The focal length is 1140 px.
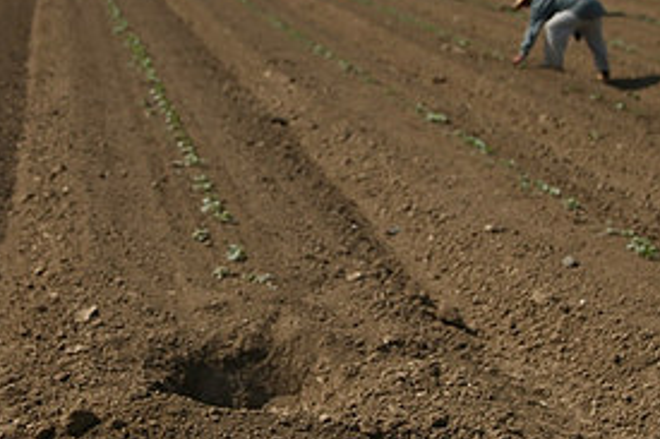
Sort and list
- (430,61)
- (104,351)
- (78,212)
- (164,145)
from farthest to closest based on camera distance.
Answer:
(430,61) → (164,145) → (78,212) → (104,351)

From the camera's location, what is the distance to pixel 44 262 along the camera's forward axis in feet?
21.8

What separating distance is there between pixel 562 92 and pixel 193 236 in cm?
666

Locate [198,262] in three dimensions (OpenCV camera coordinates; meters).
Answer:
(-0.78, 0.25, 6.68)

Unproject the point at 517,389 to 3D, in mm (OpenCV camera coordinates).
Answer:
(867, 789, 5378)

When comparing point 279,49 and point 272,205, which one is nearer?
point 272,205

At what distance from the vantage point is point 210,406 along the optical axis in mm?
4901

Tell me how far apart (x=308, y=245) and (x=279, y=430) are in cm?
250

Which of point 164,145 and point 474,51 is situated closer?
point 164,145

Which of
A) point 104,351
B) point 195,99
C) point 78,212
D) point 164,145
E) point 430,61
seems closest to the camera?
point 104,351

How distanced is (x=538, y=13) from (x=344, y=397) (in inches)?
360

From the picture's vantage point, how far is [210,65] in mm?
13692

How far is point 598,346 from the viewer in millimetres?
5882

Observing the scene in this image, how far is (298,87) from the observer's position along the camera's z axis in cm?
1227

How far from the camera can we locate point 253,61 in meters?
14.0

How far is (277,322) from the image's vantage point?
5.72 meters

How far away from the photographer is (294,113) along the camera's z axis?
36.6 feet

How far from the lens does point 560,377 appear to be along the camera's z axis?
5.60m

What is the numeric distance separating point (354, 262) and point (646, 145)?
15.1 ft

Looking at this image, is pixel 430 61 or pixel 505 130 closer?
pixel 505 130

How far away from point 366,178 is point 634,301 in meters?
2.95

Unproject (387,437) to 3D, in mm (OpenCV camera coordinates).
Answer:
(238, 909, 4813)

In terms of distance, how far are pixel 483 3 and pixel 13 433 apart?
18.5m
